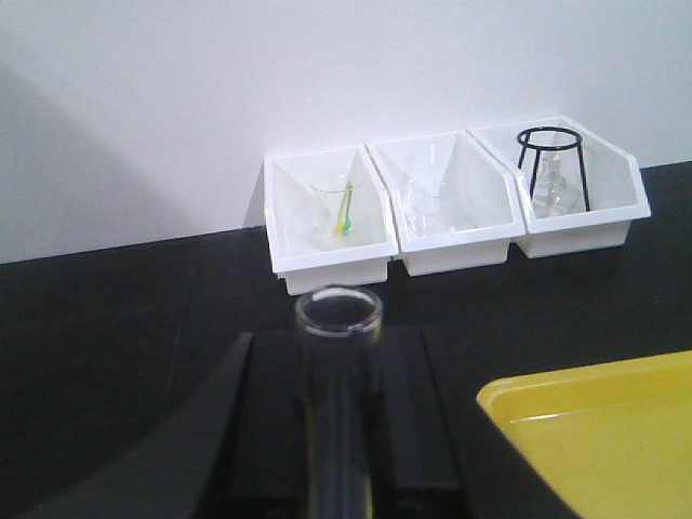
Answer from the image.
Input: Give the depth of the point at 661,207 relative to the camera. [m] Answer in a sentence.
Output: The point at 661,207 sits about 0.794 m away.
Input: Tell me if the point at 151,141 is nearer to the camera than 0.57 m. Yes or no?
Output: No.
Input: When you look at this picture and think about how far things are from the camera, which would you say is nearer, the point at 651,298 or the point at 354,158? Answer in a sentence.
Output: The point at 651,298 is closer to the camera.
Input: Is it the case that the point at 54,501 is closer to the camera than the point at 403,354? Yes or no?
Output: Yes.
